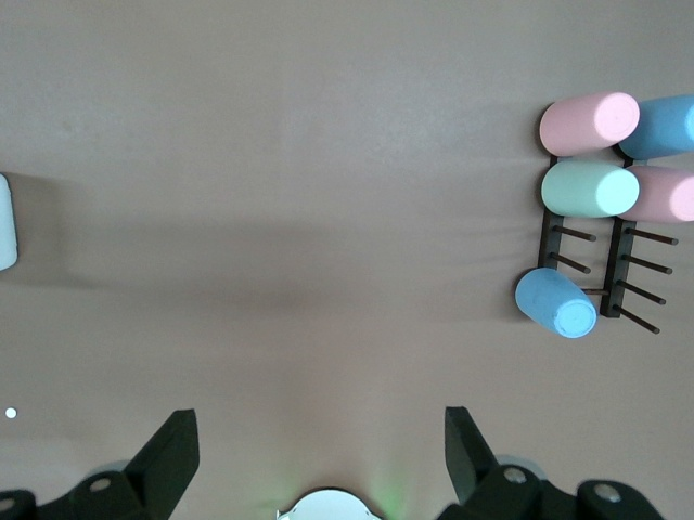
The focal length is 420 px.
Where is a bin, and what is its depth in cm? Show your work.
Pixel: (5, 223)
Endpoints: (9, 183), (9, 268)
Span in the image = 268 − 183 = 85 px
Actual span ≈ 12.3 cm
Distance from the camera = focal length × actual span / span in the image = 420 × 12.3 / 85 = 60.8 cm
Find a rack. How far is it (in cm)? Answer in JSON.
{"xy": [618, 268], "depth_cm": 61.8}
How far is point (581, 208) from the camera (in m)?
0.523
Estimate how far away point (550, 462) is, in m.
0.709
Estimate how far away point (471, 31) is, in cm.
55.6
